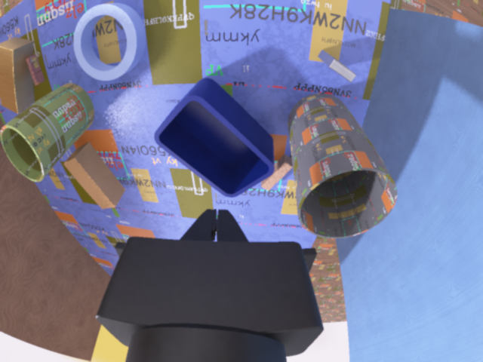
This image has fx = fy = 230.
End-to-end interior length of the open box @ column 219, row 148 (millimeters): 126
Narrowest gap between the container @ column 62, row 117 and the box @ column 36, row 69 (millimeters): 39
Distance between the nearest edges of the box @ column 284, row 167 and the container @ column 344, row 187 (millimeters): 25
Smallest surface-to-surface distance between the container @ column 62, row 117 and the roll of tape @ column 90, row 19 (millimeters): 48
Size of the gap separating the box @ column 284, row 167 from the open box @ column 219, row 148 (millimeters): 23
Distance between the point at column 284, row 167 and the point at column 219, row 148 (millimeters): 98
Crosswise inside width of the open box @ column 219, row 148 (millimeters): 74
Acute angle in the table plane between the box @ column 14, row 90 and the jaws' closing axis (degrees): 66
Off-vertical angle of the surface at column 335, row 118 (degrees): 1
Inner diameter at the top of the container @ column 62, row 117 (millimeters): 87
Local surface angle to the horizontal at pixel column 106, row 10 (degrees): 0
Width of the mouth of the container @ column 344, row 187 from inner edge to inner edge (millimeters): 86
